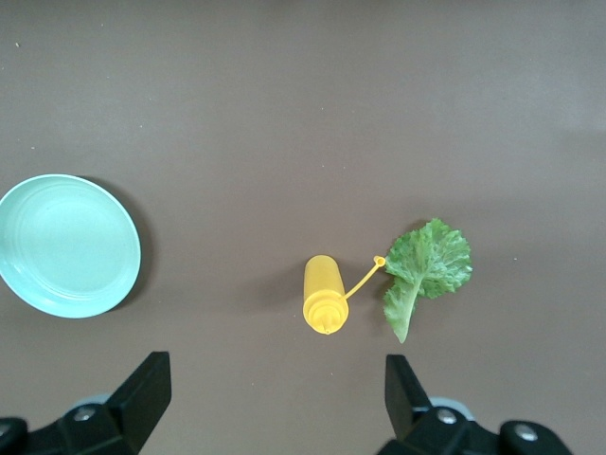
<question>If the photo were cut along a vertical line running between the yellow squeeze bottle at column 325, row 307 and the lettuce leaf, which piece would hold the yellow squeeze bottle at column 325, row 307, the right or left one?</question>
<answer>Left</answer>
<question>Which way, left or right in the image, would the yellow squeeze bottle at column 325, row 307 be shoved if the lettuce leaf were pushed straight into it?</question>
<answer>Left</answer>
